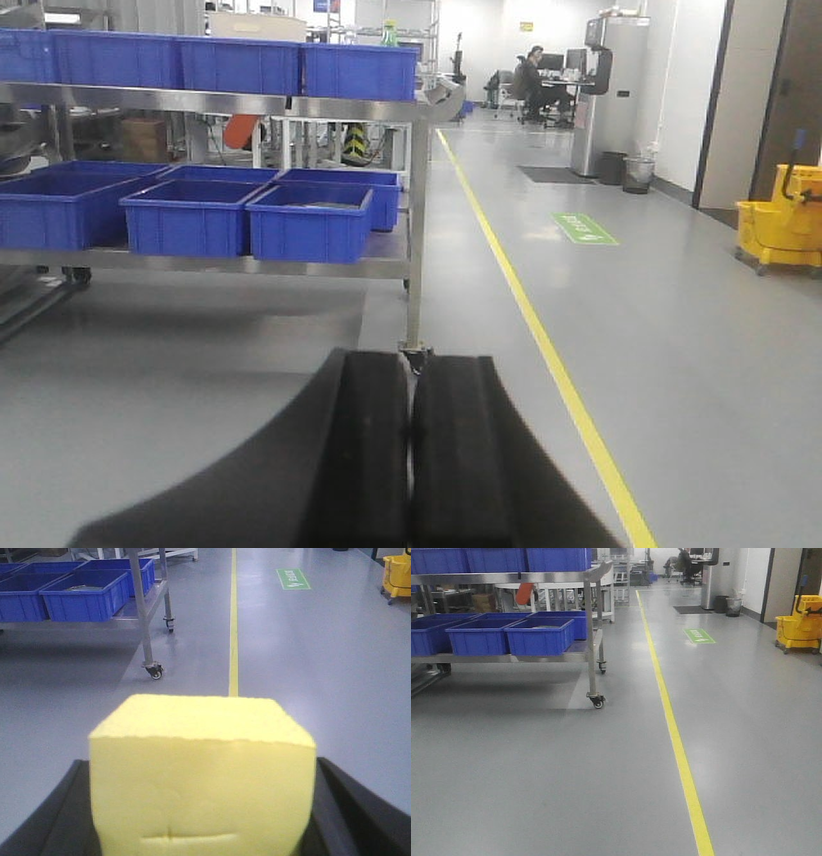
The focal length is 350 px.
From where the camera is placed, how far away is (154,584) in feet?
7.757

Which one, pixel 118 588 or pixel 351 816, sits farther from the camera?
pixel 118 588

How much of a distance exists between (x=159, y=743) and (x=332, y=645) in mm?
2507

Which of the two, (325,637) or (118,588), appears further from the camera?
(325,637)

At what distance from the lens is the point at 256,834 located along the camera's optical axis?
0.277 ft

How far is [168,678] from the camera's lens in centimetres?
207.9

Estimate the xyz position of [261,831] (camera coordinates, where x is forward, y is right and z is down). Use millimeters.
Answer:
(84, 13, 31)

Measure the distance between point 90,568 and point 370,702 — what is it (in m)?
1.911

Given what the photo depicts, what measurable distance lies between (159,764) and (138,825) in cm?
1.7

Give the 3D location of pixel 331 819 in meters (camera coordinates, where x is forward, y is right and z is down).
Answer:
(0.089, 0.031, 0.029)

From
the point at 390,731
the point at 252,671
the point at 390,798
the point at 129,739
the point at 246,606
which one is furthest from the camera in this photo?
the point at 246,606

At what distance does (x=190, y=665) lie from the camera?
7.253ft

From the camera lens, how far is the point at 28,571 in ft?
7.512

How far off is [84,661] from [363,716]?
1.700m

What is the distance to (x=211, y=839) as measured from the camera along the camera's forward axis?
0.084m

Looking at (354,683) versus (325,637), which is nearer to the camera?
(354,683)

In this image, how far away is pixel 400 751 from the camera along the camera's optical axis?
5.031 ft

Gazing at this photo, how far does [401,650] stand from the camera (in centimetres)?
230.0

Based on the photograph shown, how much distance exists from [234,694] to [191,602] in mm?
1581

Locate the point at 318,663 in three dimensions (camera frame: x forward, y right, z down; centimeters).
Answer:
(218.8, 70.6, -24.1)

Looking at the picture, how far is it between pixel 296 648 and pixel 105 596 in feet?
4.208

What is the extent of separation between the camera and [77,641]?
255.3 cm

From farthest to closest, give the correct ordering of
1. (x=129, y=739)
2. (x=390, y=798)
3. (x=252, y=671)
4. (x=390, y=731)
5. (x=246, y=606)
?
1. (x=246, y=606)
2. (x=252, y=671)
3. (x=390, y=731)
4. (x=390, y=798)
5. (x=129, y=739)
